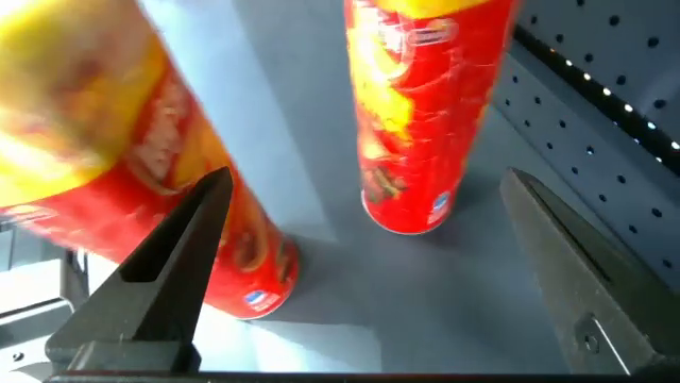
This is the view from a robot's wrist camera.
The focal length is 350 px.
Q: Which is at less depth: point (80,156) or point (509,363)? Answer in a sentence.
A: Of point (80,156) and point (509,363), nearest the camera position is point (80,156).
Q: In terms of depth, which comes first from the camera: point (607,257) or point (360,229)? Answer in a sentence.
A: Depth-wise, of point (607,257) and point (360,229), the nearer is point (607,257).
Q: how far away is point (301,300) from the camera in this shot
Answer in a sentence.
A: Along the camera's viewing axis, point (301,300) is 23.4 cm out.
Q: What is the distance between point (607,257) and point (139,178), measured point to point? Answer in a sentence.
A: Point (139,178) lies at a distance from point (607,257) of about 12.7 cm.
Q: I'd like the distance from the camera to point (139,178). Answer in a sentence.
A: Point (139,178) has a depth from the camera of 10.3 cm.
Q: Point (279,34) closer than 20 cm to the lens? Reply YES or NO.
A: NO
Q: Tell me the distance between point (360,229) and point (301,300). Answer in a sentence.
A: From point (360,229) to point (301,300) it is 6.5 cm.
